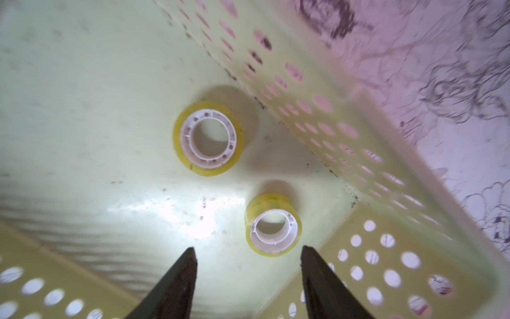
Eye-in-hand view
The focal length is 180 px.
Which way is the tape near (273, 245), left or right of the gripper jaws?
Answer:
Right.
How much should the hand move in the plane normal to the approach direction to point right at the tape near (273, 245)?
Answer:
Right: 1.8 centimetres / down: 3.6 centimetres.
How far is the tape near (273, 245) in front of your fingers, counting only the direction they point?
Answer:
3.8 centimetres.
